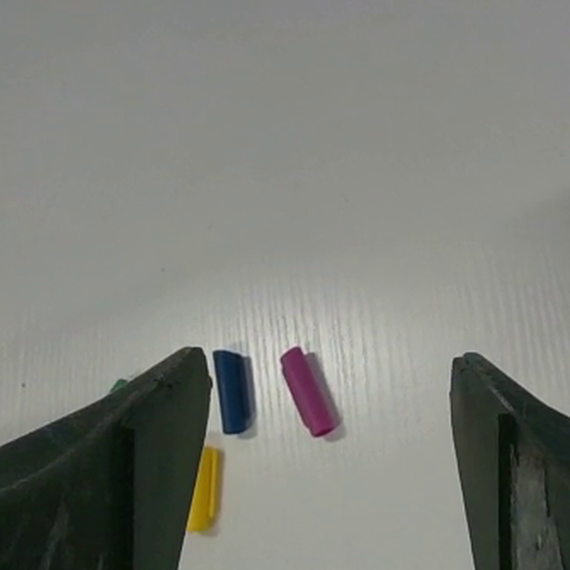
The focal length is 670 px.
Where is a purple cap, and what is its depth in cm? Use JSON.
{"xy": [310, 400], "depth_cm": 30.3}
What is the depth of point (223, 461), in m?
0.325
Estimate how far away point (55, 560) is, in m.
0.074
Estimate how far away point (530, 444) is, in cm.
8.8
